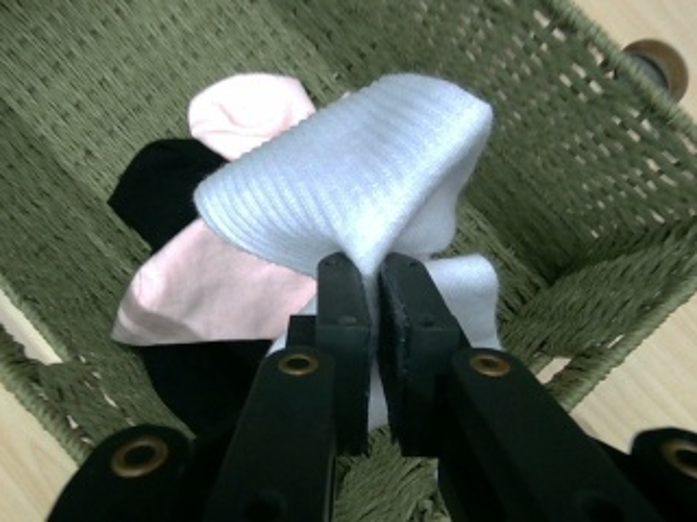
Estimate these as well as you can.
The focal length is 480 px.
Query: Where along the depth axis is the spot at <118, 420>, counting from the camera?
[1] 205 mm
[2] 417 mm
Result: 1
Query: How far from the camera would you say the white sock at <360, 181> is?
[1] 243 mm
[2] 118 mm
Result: 2
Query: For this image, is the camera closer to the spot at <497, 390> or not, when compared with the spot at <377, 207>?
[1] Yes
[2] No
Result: 1
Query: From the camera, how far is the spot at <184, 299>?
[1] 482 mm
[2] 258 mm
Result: 2
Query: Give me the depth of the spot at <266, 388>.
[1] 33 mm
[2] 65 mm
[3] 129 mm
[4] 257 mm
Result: 2
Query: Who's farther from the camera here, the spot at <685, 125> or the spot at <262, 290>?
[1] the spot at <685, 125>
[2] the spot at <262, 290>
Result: 2
